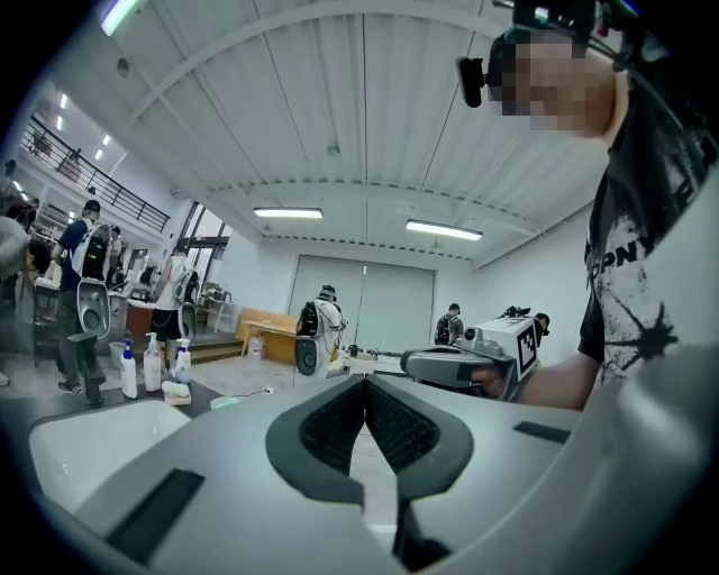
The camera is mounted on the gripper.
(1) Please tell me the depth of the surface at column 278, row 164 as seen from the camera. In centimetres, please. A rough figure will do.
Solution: 178
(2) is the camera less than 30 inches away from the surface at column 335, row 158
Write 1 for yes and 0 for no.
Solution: 0
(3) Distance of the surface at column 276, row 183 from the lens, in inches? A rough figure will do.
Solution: 85
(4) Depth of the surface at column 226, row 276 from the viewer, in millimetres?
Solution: 3938
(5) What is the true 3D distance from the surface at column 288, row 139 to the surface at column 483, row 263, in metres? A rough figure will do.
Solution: 4.09
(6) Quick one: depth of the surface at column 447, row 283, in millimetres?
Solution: 3813
